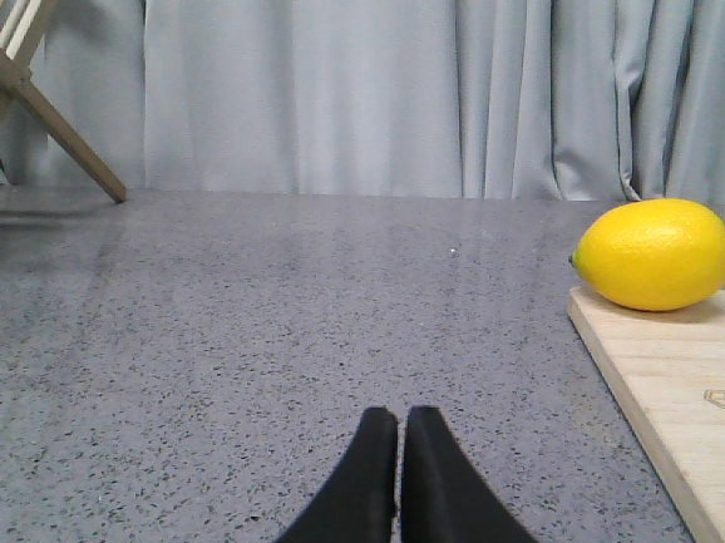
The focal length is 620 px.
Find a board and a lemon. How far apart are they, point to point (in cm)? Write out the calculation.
Board: at (704, 376), depth ≈ 30.4 cm
Lemon: at (659, 253), depth ≈ 34.3 cm
Difference across the image ≈ 6.2 cm
Depth difference = 34.3 − 30.4 = 3.9 cm
Straight-line distance = √(difference across the image² + depth difference²) = √(6.2² + 3.9²) = 7.3 cm
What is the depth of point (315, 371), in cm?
33.9
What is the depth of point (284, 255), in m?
0.522
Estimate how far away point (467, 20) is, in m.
0.675
